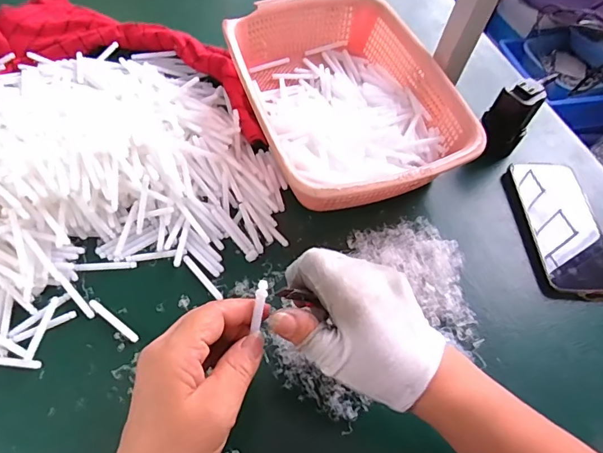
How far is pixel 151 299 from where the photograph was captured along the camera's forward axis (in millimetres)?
400

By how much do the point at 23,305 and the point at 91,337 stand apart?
0.069 meters

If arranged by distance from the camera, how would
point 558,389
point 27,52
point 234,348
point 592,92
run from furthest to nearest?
1. point 592,92
2. point 27,52
3. point 558,389
4. point 234,348

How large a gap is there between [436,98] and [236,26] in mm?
248

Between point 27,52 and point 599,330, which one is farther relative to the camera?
point 27,52

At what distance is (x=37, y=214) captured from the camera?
0.396 m

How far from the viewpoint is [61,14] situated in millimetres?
574

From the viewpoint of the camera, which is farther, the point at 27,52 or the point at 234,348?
the point at 27,52

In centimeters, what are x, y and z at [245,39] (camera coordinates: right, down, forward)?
(-6.9, -23.1, 53.9)

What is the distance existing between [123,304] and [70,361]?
64 millimetres

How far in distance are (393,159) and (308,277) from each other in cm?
23.1

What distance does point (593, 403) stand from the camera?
0.392 m

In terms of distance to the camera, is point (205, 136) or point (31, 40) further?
point (31, 40)

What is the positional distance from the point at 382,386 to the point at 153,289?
23.3 cm

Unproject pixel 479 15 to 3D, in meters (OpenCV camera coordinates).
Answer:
(0.188, -0.224, 0.479)

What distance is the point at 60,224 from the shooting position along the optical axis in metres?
0.404

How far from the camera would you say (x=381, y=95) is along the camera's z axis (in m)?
0.523

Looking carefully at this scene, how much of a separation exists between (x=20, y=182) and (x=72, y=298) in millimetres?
120

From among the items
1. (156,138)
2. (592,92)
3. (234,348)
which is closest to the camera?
(234,348)

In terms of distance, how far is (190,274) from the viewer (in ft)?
1.368

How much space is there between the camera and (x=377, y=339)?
28.4 cm

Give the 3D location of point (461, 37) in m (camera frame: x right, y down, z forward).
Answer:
(0.178, -0.211, 0.502)

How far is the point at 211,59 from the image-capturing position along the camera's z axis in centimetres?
54.0
